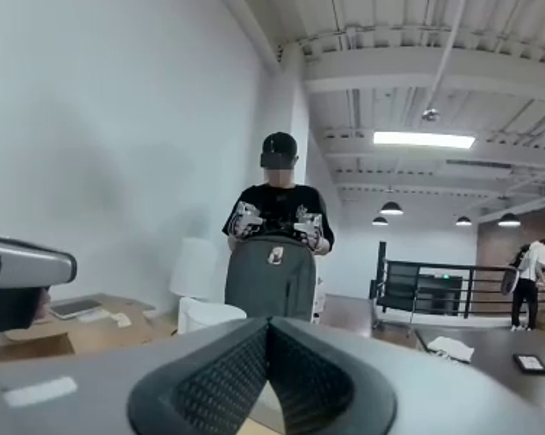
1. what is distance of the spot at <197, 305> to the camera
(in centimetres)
49.5
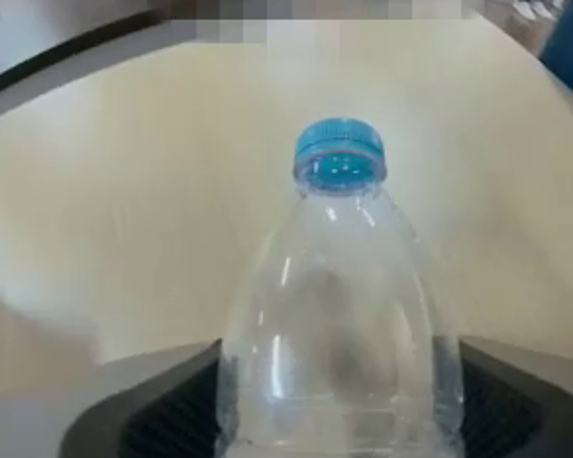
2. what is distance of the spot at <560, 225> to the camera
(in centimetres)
13.9
